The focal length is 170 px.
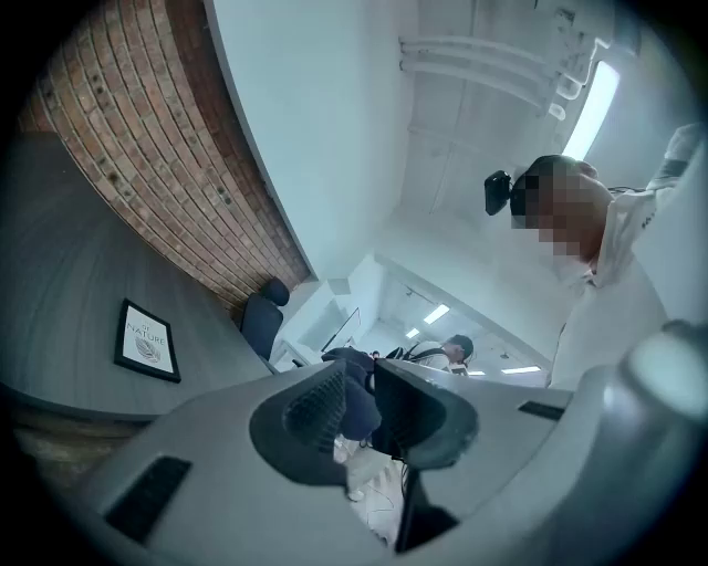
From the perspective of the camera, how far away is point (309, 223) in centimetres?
116.9

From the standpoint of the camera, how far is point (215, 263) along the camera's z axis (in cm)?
82.9

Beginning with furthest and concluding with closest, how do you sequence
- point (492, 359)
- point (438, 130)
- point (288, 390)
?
point (492, 359) > point (438, 130) > point (288, 390)

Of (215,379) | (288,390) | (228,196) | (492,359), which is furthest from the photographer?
(492,359)

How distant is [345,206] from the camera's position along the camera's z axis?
1411mm

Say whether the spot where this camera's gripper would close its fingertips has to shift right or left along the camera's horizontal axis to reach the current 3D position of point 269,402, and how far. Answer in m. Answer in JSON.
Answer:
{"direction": "left", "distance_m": 0.046}

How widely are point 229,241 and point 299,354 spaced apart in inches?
45.34

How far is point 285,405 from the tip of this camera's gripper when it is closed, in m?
0.065

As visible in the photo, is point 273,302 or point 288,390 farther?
point 273,302

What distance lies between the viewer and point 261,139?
22.83 inches

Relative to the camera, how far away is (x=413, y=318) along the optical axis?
480.0 cm

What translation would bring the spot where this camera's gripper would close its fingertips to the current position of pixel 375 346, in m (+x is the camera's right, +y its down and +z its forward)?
(0.578, 2.232, 5.262)

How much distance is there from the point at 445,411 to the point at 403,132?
2.208 meters

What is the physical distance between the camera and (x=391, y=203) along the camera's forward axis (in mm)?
2182

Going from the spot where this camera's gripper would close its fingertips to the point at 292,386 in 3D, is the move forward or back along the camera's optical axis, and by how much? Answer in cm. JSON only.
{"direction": "back", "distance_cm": 3.9}

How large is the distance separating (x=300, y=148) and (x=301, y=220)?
463 mm

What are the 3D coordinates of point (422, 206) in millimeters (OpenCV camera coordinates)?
(936, -1069, 2253)

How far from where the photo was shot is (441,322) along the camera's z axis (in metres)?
4.052

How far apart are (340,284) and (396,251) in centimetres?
77.6

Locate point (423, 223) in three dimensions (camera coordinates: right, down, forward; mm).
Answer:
(893, -759, 2154)

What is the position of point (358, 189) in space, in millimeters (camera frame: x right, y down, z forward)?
(8, -827, 1436)

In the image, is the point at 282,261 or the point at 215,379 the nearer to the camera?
the point at 215,379

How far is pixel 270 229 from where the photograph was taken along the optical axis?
106.4 cm

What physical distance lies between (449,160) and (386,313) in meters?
4.785

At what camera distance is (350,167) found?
118.0 cm

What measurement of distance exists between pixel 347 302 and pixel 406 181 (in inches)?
78.75

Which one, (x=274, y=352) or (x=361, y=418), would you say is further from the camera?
(x=274, y=352)
